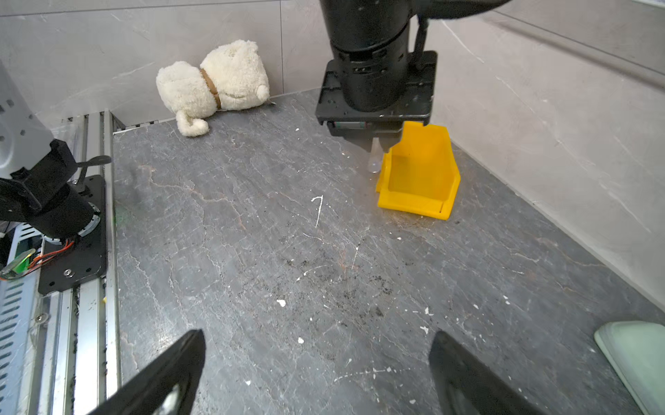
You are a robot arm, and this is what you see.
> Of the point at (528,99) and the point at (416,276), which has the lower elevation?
It's the point at (416,276).
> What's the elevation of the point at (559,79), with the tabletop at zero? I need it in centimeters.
It's 17.1 cm up.
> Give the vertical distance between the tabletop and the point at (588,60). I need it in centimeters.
It's 20.4 cm up.
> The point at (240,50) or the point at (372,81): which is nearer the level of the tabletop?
The point at (240,50) is lower.
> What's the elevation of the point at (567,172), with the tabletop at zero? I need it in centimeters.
Its height is 6.3 cm.
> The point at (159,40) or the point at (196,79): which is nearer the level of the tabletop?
It's the point at (196,79).
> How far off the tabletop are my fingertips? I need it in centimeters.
The tips are 22.8 cm up.
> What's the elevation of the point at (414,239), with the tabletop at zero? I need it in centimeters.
It's 0.0 cm up.
